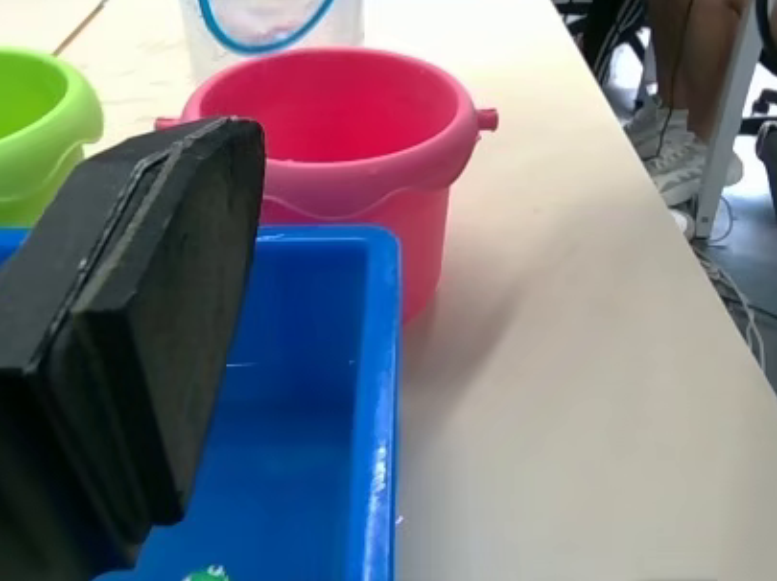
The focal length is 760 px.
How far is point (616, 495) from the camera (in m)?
0.251
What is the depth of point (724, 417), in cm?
28.2
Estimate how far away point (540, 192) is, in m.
0.406
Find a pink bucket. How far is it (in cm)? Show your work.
Location: (371, 131)
Edges: (234, 66), (445, 209)
Apparent size = sqrt((445 - 234)^2 + (209 - 66)^2) = 255 px
Physical size: about 10.3 cm
Depth = focal length * physical size / apparent size = 760 * 10.3 / 255 = 30.7 cm
